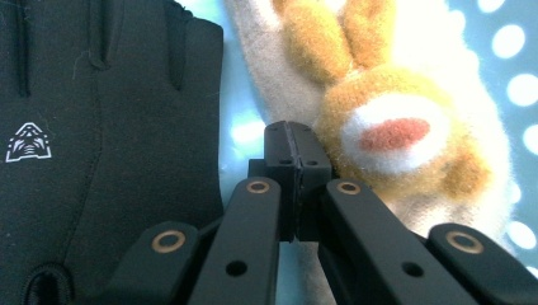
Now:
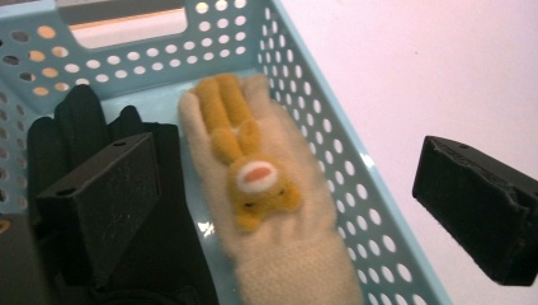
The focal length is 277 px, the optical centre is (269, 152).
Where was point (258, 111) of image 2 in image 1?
out of view
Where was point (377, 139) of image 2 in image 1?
out of view
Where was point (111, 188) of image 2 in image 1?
on the gripper
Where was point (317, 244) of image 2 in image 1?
hidden
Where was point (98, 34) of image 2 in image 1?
out of view
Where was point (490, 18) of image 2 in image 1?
out of view
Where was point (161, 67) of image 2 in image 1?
out of view
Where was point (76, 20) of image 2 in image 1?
out of view
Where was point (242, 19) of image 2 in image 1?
out of view
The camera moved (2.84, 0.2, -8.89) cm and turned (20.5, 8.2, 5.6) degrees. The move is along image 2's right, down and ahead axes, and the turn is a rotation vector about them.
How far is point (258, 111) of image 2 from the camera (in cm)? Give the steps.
Same point in image 1: out of view, so can't triangulate
Estimated depth ~ 20.4 cm
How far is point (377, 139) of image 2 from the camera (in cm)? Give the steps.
Same point in image 1: out of view, so can't triangulate
Estimated depth ~ 25.5 cm
